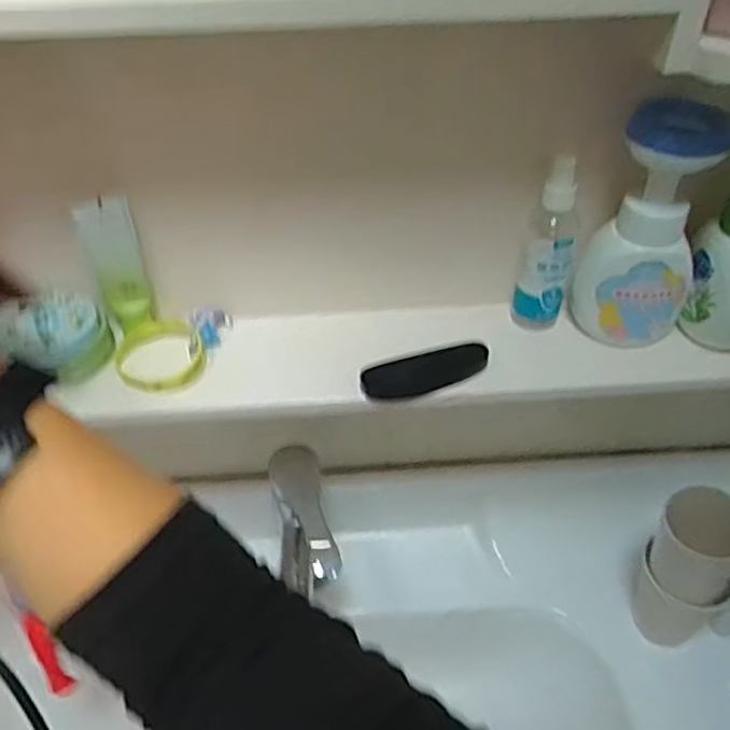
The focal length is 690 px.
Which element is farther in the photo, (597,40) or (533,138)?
(533,138)

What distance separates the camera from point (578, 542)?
29.54 inches

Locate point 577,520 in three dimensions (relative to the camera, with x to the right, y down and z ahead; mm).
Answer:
(232, 170, 752)

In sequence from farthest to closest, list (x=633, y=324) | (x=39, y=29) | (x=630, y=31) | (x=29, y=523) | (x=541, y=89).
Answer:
(x=633, y=324), (x=541, y=89), (x=630, y=31), (x=39, y=29), (x=29, y=523)

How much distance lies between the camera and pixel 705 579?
0.545 m

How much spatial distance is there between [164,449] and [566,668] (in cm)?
43.6

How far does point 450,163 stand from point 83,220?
0.276 meters

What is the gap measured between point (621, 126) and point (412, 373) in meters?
0.216

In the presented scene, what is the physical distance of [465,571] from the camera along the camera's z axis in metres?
0.738

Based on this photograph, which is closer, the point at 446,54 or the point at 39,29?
the point at 39,29

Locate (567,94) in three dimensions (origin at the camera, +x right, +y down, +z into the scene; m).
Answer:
(0.129, -0.172, 0.439)

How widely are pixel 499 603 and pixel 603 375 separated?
1.031 ft

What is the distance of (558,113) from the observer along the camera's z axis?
1.474 feet

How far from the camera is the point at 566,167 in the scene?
1.540 ft

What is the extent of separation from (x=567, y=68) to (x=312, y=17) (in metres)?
0.184

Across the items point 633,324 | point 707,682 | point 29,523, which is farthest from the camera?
point 707,682

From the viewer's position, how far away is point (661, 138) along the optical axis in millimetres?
440

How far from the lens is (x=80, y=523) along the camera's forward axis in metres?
0.273

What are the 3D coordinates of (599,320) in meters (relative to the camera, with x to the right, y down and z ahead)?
(0.175, -0.033, 0.516)

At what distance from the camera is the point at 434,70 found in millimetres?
525

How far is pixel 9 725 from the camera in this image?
23.77 inches

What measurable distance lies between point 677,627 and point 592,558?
0.104 metres

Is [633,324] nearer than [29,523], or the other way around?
[29,523]
